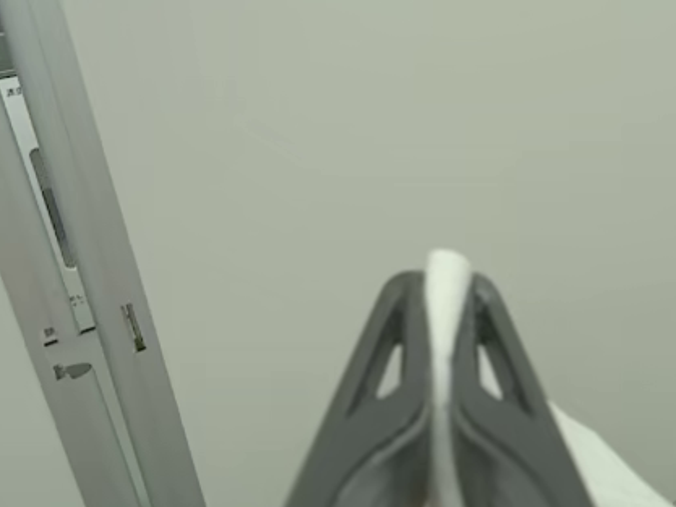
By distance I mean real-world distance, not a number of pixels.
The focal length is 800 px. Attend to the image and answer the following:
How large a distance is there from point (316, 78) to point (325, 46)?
2.4cm

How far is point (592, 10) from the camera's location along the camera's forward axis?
0.690m

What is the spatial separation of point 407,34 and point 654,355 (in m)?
0.435

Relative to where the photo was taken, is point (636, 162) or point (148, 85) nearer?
point (148, 85)

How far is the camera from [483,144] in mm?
661

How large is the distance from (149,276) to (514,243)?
0.318 meters

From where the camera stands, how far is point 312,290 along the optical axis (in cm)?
61.0

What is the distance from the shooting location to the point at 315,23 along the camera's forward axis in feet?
1.892

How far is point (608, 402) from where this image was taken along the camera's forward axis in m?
0.783

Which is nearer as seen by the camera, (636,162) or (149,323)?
(149,323)

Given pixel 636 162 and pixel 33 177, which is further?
pixel 636 162

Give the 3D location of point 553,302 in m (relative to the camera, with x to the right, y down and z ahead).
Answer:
(0.202, 0.045, 0.727)

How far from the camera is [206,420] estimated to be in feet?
1.928

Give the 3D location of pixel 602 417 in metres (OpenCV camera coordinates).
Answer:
(0.267, 0.165, 0.779)

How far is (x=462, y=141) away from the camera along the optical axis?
65.1 cm

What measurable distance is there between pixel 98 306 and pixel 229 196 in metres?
0.115

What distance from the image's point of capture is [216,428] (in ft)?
1.944

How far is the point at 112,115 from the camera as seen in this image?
1.723 feet

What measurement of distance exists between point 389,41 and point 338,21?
0.045 meters

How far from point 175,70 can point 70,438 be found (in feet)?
0.838

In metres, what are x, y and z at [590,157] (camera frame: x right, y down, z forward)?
(0.235, -0.090, 0.719)
